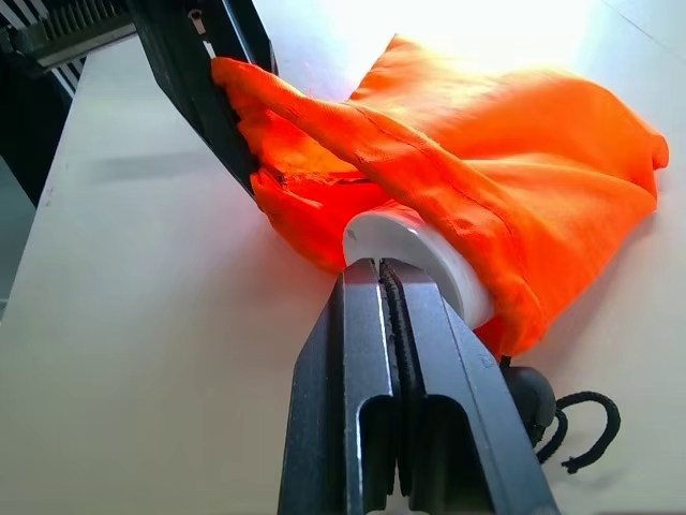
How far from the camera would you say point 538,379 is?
9.9 centimetres

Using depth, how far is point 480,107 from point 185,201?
12.0 centimetres

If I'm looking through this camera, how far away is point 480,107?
16.6 centimetres

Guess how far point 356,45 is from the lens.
25.5 centimetres

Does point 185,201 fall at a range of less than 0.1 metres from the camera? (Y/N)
N

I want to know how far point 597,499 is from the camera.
10.7 centimetres

